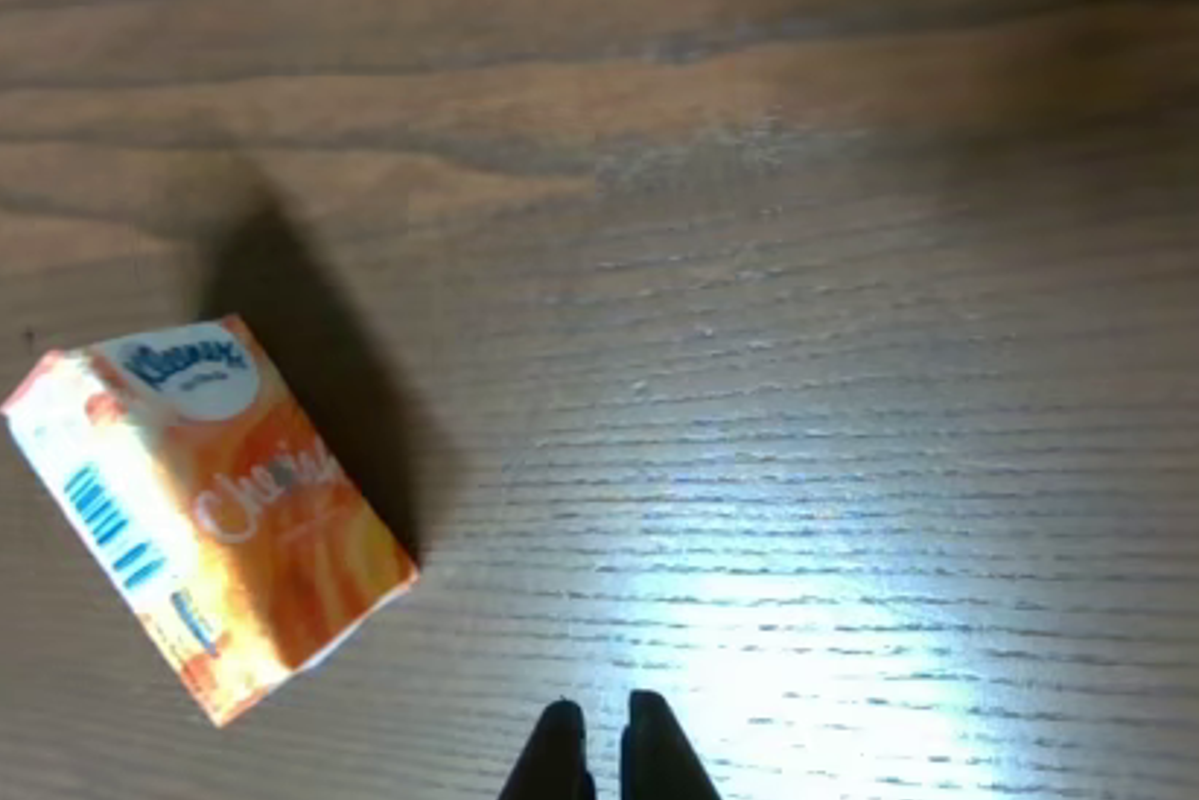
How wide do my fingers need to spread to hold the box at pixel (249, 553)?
About 2 inches, judging by the image.

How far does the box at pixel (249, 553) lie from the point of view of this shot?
7 inches.

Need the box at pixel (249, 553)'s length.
I'd guess 3 inches.

